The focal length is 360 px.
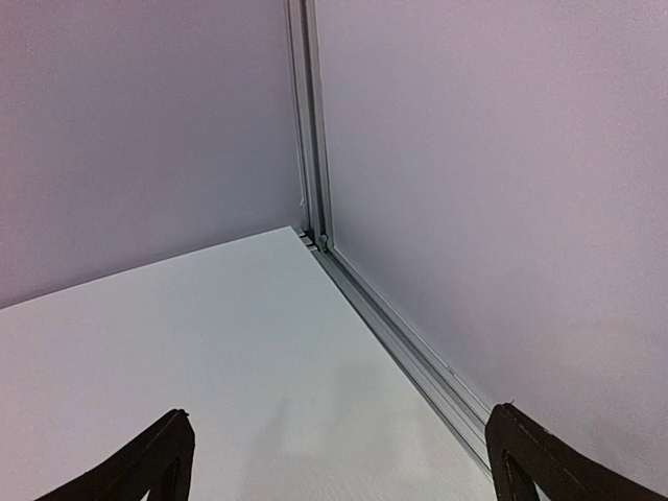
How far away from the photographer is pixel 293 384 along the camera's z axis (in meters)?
0.27

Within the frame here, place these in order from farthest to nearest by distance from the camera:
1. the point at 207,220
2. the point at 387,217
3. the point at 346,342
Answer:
the point at 207,220 → the point at 387,217 → the point at 346,342

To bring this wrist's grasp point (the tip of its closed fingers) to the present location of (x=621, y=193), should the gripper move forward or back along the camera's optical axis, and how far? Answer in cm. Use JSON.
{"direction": "forward", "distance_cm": 3.6}

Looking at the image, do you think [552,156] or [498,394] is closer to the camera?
[552,156]

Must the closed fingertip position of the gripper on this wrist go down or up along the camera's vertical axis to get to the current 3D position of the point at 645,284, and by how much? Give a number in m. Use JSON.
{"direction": "up", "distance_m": 0.036}

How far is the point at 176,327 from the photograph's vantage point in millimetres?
332

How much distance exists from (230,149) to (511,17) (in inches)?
14.56

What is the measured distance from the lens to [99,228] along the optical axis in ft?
1.31

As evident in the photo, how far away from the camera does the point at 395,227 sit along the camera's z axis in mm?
343

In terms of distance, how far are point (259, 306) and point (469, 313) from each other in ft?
0.67

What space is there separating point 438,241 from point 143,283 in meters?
0.35

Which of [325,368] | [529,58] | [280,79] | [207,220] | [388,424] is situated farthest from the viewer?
[207,220]

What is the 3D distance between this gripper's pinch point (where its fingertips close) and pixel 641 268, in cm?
15.5

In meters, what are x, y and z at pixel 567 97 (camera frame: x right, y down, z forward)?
(0.117, -0.076, 0.142)

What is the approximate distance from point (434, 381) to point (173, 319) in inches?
10.31

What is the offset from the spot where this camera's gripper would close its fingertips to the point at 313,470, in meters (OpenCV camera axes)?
(-0.016, 0.091, 0.109)

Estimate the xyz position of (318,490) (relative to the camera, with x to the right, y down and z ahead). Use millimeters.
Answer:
(-11, 151, 189)

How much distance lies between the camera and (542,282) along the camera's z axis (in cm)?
19.1

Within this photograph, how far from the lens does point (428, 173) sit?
272 millimetres

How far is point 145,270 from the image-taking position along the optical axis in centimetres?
42.7

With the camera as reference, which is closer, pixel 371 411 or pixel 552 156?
pixel 552 156

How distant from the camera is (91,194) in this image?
1.237 feet

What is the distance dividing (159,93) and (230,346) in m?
0.31

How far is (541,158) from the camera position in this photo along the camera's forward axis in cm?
17.0

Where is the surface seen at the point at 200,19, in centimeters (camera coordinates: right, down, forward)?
(-16.2, -27.6, 34.5)

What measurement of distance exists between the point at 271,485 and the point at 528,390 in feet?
0.61

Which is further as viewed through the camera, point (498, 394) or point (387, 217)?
point (387, 217)
